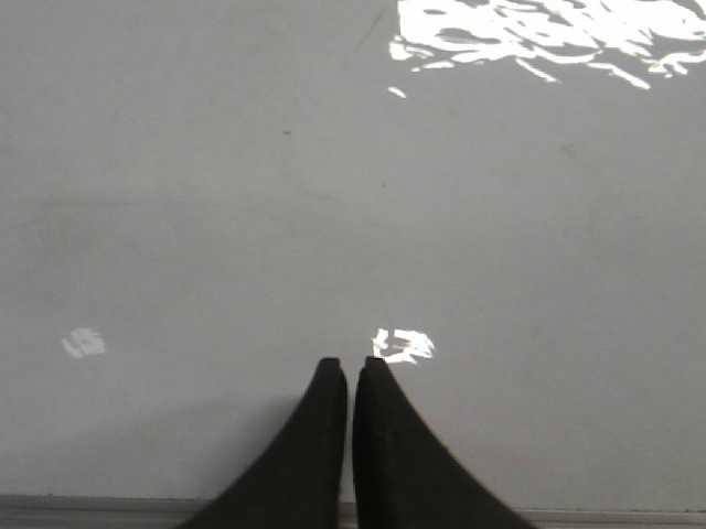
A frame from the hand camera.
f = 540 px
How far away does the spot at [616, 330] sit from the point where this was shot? approximately 149mm
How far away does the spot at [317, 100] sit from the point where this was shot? approximately 158mm
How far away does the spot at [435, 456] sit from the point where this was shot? approximately 78mm
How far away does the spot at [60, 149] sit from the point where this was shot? approximately 155mm
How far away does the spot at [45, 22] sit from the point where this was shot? approximately 160mm
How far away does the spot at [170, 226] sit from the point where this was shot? approximately 152mm
